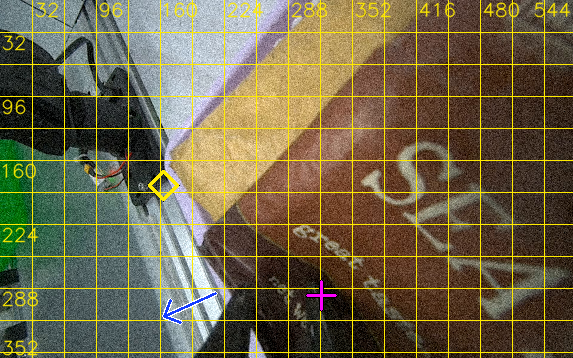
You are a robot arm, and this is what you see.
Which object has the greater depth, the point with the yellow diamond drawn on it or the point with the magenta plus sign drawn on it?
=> The point with the yellow diamond drawn on it
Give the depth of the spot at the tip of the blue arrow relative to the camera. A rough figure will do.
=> 25 centimeters
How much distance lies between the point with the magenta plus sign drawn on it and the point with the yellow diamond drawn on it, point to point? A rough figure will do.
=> 25 centimeters
